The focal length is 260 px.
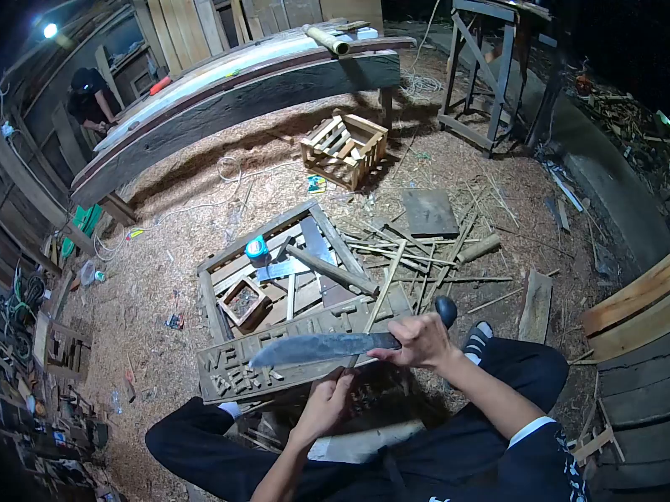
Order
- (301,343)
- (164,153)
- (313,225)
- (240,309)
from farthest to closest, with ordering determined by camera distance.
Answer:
1. (164,153)
2. (313,225)
3. (240,309)
4. (301,343)

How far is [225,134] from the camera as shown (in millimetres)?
1404

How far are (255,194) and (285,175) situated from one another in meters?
0.186

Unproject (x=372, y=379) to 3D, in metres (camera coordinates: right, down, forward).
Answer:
(0.121, 0.433, 0.787)

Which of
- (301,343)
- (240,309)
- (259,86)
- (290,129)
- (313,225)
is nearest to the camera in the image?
(301,343)

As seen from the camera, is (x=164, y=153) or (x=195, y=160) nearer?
(x=164, y=153)

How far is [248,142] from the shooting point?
1293mm

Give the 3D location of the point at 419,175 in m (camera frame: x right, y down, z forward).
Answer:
(0.413, -0.379, 1.195)

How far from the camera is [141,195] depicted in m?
1.395

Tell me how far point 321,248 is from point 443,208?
67.1cm

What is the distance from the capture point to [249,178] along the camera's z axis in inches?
51.49

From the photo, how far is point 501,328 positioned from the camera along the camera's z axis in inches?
31.29

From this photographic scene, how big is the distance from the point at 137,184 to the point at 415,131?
1948 millimetres

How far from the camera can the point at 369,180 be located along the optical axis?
1215mm

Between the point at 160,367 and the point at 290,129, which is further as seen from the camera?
the point at 290,129

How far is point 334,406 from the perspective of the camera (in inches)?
12.84

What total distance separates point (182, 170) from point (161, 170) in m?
0.217

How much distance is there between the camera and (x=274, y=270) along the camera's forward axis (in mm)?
607

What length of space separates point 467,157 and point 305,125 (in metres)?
0.925

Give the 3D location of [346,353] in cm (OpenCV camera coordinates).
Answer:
(1.6, 14.7, 34.9)

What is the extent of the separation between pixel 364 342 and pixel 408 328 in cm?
6.9

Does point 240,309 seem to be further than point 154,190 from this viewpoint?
No

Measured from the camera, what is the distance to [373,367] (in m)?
0.800
